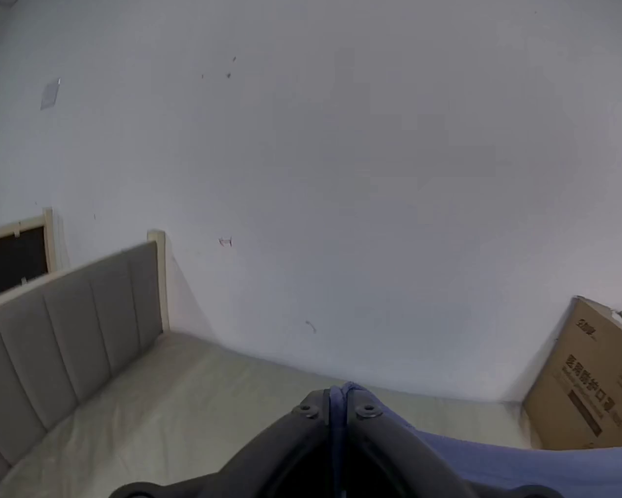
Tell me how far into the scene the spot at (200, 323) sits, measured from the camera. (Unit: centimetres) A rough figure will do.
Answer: 99
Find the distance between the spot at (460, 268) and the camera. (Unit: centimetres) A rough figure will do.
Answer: 75
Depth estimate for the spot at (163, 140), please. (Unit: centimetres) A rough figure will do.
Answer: 86
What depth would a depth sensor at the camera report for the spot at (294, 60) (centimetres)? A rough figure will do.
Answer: 72
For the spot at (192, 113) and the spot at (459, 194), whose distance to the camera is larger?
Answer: spot at (192, 113)
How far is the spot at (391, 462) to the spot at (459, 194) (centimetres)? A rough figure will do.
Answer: 80
